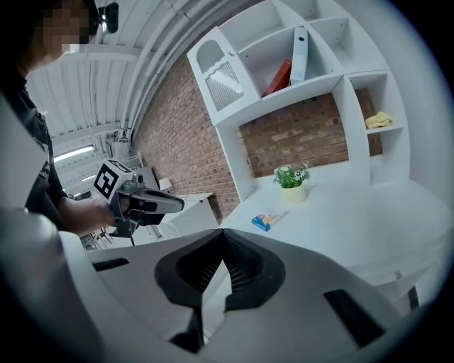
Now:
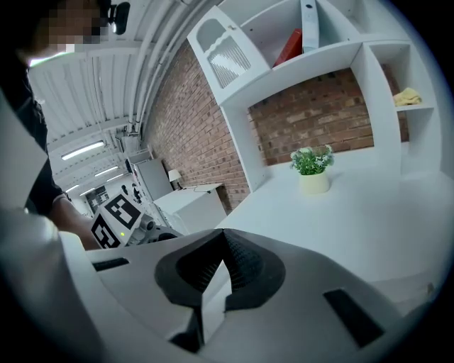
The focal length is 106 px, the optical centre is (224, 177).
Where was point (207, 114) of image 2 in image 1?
[200, 128]
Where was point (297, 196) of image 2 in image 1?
[279, 205]
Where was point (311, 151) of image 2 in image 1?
[291, 168]
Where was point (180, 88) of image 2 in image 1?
[175, 100]
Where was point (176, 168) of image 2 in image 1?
[167, 177]
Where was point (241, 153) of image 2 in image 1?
[231, 166]
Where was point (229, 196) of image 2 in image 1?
[219, 204]
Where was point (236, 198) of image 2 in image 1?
[226, 206]
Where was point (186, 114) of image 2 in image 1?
[180, 126]
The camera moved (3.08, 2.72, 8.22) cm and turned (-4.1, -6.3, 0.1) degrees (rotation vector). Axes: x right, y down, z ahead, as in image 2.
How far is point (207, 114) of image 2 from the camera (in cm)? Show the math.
Match in image 1: (200, 128)
Lens distortion: too large to triangulate
Depth by eye ~ 95.9 cm
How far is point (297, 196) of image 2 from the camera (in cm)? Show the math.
Match in image 1: (279, 205)
Lens distortion: too large to triangulate
Depth by eye ~ 38.1 cm
